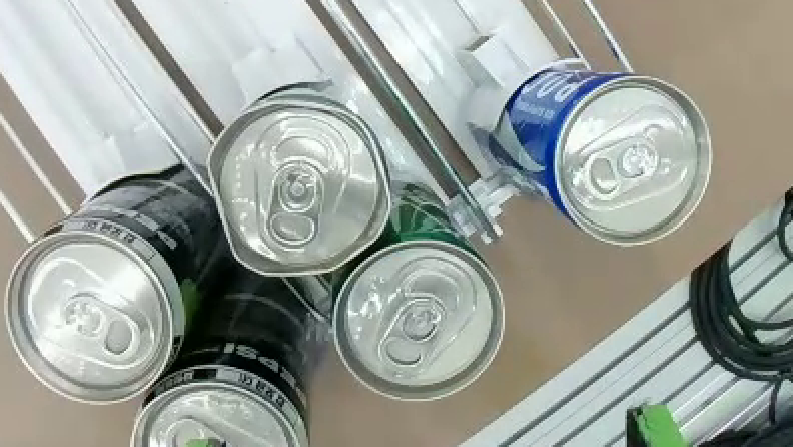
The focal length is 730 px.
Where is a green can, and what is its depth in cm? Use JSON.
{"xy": [419, 317], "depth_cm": 21.1}
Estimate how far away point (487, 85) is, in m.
0.304
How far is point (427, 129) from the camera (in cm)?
33.4
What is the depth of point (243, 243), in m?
0.197
